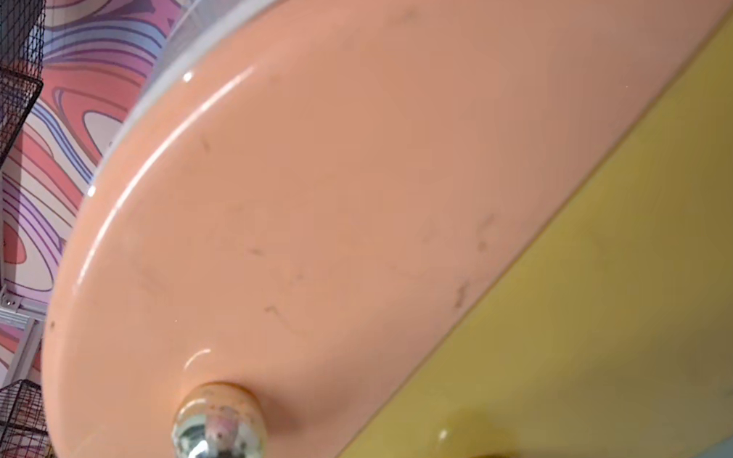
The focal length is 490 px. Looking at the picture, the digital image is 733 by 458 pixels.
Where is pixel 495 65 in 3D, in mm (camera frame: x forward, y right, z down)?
(71, 15, -19)

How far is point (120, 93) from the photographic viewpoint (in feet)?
1.688

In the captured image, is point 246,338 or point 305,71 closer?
point 305,71

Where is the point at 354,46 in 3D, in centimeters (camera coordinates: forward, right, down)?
(6.7, -0.2, -2.2)

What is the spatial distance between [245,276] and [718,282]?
0.072 meters

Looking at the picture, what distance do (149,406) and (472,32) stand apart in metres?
0.096

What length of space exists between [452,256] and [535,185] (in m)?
0.016

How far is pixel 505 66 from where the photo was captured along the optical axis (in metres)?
0.071

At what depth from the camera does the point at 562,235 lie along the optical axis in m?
0.088

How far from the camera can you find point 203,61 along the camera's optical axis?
6.8 centimetres

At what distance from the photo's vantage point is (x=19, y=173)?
21.99 inches

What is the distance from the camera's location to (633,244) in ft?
0.289

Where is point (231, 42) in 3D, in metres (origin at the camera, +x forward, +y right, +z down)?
(0.067, -0.019, -0.024)

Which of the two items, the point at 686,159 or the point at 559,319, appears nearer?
the point at 686,159

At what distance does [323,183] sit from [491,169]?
0.024 meters

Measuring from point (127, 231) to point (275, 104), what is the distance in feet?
0.111

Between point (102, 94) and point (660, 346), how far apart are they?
0.561 m

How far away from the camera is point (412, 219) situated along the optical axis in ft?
0.274

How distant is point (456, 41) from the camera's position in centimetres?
6.9

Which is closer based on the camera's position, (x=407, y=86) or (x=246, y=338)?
(x=407, y=86)

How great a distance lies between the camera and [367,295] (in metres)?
0.092
